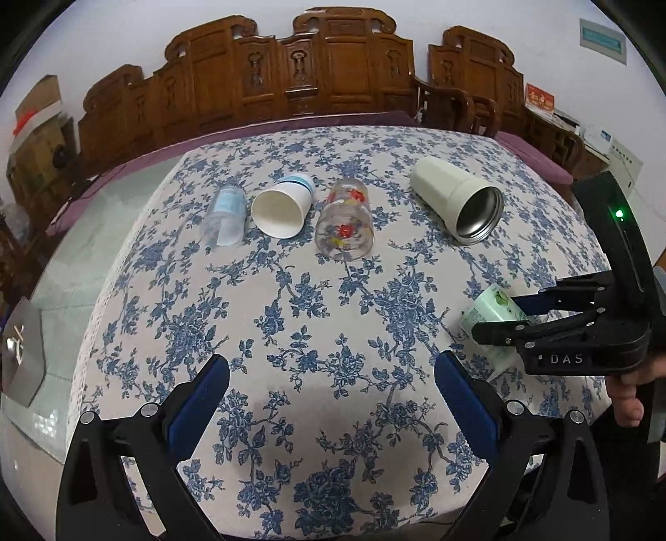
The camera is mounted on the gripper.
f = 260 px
[request] The point at <187, 189> is less than 200 mm from camera, true? True or false?
[reply] false
[request] How much distance separates the camera from the point at <381, 148>? Tell me briefly.
[reply] Close to 515 mm.
[request] What's the z-distance of the point at <401, 106> from the camera? Tell me briefly.
[reply] Around 1086 mm.
[request] Give the depth of the point at <219, 76> relative to the camera. Tell me briefly.
[reply] 896 mm.
